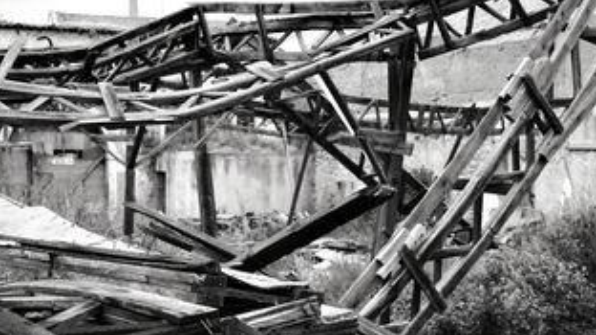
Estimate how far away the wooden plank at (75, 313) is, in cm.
410.9
